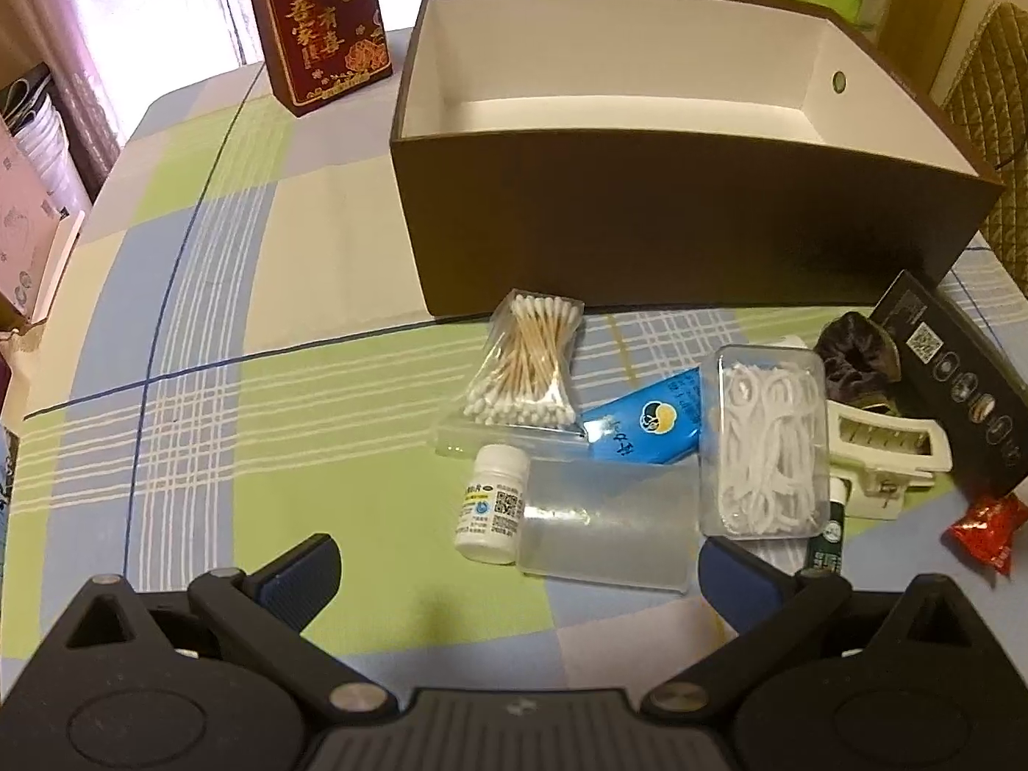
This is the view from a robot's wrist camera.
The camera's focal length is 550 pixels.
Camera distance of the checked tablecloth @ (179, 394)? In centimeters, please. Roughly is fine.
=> Approximately 28 cm.
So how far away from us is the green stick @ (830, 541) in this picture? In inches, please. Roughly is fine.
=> Looks like 9 in.
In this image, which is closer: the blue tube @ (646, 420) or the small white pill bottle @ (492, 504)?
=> the small white pill bottle
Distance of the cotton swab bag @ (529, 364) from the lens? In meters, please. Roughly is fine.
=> That's 0.27 m.
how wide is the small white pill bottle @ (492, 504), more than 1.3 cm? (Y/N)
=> Y
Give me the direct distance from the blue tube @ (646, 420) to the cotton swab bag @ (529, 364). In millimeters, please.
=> 63 mm or so.
